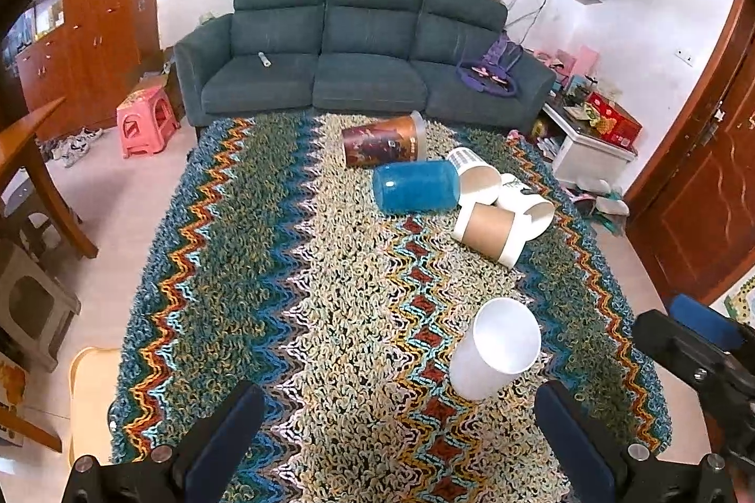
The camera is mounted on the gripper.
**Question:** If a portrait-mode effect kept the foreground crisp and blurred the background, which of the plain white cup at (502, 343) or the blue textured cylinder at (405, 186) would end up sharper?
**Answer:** the plain white cup

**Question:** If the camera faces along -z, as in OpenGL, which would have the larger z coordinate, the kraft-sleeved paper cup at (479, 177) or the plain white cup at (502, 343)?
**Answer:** the plain white cup

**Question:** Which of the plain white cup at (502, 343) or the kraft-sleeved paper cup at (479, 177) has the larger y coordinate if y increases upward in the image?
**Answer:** the kraft-sleeved paper cup

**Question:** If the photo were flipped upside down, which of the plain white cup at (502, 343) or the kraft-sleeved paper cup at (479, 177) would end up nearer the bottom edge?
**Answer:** the kraft-sleeved paper cup

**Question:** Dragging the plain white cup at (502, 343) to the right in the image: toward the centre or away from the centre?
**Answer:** away from the centre

